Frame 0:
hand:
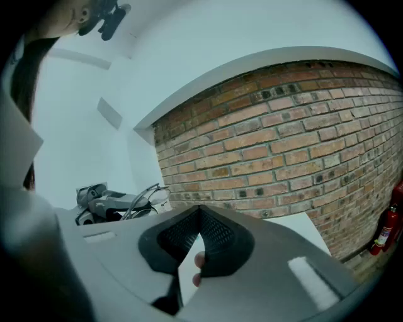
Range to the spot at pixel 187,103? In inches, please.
19.8
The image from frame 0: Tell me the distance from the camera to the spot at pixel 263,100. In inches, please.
13.3
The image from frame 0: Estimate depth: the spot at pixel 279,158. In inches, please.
13.1
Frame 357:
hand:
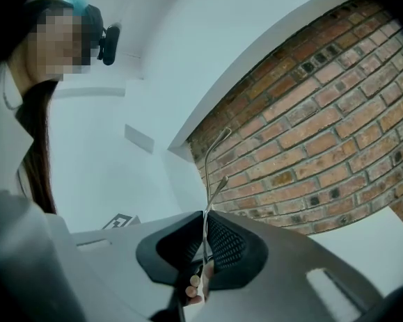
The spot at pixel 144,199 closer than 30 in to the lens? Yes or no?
Yes.
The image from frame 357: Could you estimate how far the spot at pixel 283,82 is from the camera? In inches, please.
10.3
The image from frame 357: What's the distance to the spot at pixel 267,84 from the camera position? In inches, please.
12.0
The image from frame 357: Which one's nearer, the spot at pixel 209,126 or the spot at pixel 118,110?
spot at pixel 209,126
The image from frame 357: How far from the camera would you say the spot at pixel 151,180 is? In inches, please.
23.4
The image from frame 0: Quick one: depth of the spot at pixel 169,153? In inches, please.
23.6
